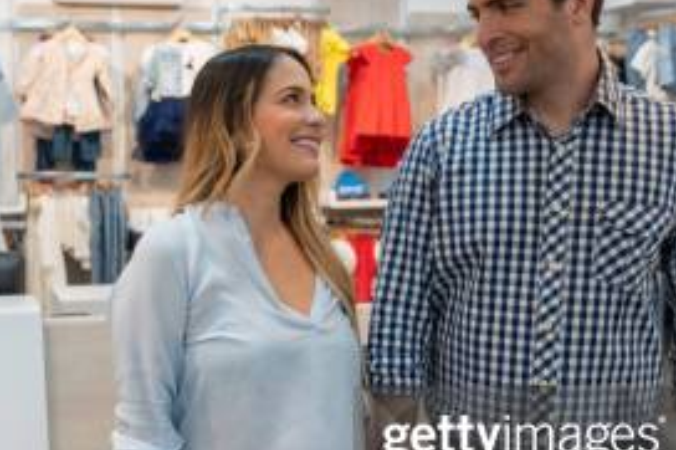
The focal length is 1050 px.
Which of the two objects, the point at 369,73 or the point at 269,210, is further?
the point at 369,73

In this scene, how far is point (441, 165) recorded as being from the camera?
1482 millimetres

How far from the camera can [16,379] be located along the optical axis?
228 cm

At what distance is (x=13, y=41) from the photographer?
20.3 ft

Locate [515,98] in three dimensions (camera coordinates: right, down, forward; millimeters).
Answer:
(238, -171, 1484)

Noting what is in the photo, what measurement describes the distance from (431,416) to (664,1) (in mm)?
5447

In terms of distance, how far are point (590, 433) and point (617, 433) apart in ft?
0.13

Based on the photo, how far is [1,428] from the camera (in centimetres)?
228

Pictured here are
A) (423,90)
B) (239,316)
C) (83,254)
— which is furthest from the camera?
(423,90)

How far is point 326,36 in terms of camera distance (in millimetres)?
6510

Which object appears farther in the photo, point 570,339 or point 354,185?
point 354,185

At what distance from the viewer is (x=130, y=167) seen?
644 centimetres

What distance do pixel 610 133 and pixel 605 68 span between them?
0.09 meters

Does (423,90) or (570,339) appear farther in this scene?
(423,90)

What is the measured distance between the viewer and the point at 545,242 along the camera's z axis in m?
1.44

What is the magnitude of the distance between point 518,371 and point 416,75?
5.74m

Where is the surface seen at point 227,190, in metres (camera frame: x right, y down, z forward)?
(-0.15, -0.05, 1.43)

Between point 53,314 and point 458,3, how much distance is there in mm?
5222

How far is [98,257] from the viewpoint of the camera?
602 centimetres

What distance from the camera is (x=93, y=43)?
6.20 metres

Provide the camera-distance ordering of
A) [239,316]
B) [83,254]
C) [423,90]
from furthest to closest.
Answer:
1. [423,90]
2. [83,254]
3. [239,316]

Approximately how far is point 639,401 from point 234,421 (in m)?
0.55

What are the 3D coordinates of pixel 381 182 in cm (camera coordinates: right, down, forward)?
(28, -28, 713)
